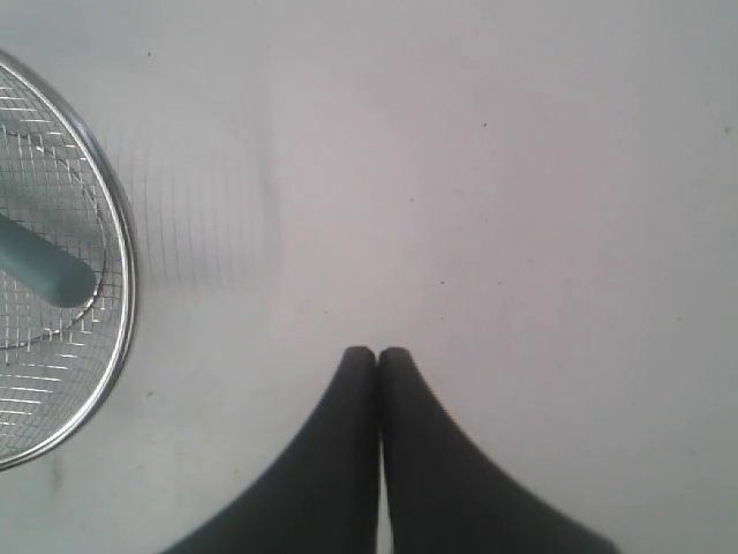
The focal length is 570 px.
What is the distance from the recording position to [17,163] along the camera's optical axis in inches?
11.25

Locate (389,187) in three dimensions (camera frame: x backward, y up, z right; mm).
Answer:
(-268, 31, 10)

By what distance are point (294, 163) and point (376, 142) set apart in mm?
40

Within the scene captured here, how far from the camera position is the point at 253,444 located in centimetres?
30.1

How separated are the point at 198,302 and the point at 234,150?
0.262 ft

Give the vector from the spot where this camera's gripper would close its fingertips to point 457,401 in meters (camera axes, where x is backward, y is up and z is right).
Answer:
(-0.163, -0.040, 0.043)

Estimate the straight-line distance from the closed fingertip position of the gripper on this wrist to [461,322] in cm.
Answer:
16.1

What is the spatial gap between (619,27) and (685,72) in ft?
0.11

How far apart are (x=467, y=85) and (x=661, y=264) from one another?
11.9cm

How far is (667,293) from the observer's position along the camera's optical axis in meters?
0.26

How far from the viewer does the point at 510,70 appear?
0.827 feet

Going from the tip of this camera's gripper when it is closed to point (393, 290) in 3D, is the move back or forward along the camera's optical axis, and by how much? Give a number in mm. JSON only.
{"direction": "forward", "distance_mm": 156}

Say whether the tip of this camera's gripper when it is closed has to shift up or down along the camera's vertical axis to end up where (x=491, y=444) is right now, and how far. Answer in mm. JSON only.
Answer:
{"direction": "down", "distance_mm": 62}

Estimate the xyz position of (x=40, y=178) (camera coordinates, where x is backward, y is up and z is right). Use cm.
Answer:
(-28.6, 3.7, -16.2)

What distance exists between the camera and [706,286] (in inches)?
10.18

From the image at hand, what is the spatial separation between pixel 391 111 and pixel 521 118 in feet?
0.19

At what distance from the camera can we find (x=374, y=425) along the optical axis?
9.4 cm

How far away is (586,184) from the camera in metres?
0.26

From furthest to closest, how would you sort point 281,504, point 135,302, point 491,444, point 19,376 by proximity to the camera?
point 19,376
point 491,444
point 135,302
point 281,504

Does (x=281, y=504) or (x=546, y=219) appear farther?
(x=546, y=219)

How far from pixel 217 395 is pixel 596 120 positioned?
228mm

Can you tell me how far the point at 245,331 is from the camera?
0.954ft

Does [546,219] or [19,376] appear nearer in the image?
[546,219]

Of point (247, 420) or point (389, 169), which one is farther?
point (247, 420)

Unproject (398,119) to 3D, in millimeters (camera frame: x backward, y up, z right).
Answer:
(-262, 61, 14)

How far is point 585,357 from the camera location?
271 mm

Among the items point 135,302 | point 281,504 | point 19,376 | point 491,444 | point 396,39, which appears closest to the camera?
point 281,504
